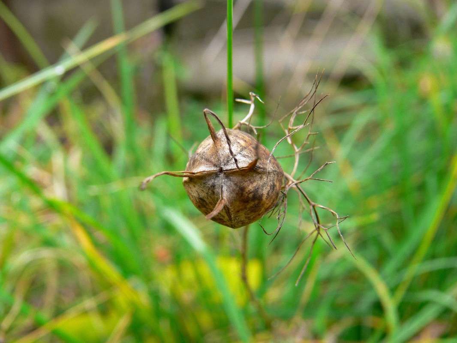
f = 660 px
gripper aperture needed for the brown seed capsule located at (230,176)? Roughly is fine. Write numbers in words. twenty-three millimetres
What's the distance from my viewpoint to the brown seed capsule located at (230,176)? Roughly is fine. Write numbers in words. one hundred fifty-nine millimetres
